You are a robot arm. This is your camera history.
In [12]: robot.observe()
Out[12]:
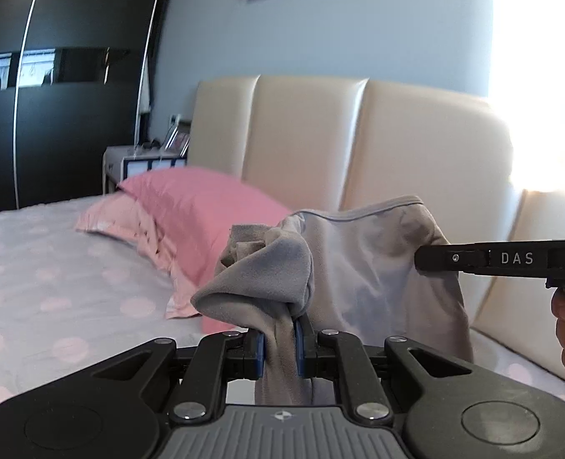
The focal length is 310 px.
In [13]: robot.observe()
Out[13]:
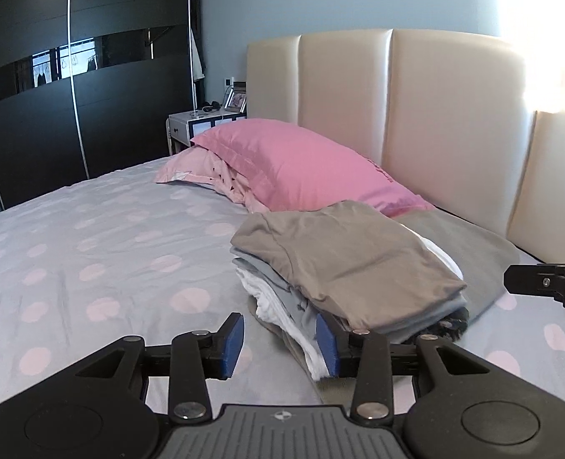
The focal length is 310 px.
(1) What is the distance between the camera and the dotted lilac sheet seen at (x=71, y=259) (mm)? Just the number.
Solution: 670
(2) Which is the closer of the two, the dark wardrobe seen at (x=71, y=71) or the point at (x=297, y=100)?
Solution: point at (x=297, y=100)
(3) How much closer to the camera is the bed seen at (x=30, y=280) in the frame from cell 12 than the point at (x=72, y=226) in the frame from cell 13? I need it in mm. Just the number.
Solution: 284
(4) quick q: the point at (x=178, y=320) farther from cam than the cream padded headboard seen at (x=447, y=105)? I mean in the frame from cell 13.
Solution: no
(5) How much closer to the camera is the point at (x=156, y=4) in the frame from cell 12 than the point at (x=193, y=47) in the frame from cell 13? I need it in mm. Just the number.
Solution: 326
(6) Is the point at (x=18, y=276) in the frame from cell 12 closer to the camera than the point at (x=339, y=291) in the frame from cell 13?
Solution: no
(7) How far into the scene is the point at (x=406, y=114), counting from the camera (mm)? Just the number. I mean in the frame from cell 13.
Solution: 839
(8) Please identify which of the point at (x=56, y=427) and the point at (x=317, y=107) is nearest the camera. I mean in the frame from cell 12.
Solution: point at (x=56, y=427)
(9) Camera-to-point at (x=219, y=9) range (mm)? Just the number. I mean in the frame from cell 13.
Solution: 1703
